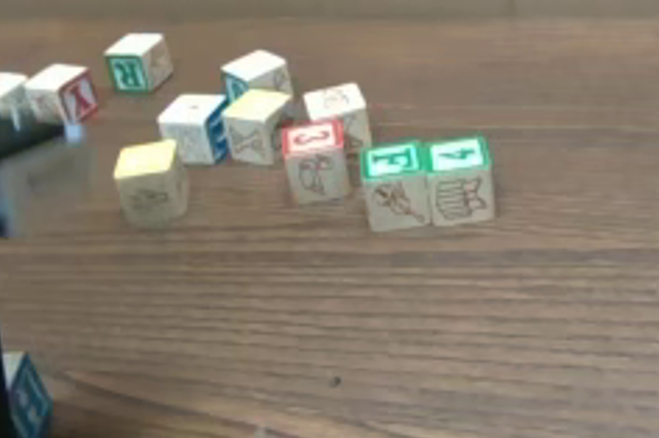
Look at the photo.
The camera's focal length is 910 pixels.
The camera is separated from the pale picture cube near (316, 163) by 18 inches.
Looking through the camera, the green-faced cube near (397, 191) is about 17 inches away.
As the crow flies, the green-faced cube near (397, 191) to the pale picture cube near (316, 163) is 2 inches.
